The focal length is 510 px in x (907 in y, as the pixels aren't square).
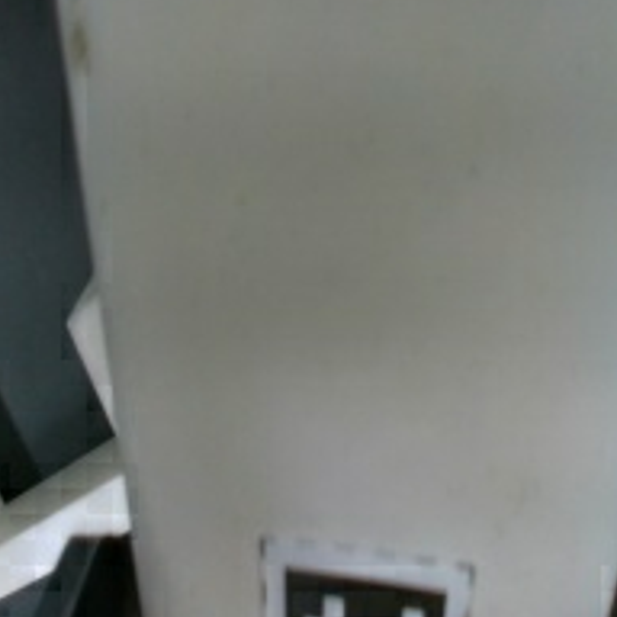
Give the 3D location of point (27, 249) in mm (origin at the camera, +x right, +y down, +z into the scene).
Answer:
(-153, -18, 282)

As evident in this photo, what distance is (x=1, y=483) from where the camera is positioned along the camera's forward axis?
1.102ft

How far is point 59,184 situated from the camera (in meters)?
0.268

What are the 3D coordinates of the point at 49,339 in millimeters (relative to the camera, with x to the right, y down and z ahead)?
(-148, 10, 297)

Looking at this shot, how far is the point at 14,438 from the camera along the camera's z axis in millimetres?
323

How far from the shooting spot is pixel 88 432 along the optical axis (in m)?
0.312

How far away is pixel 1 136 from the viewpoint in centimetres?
26.6

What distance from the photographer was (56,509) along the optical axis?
31.7 centimetres

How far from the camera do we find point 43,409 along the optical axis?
1.026ft

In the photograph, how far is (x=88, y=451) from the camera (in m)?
0.317

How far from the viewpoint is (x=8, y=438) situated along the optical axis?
32.4cm

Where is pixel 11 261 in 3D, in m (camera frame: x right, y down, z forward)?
(-0.164, -0.015, 0.286)

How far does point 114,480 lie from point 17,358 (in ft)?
0.228
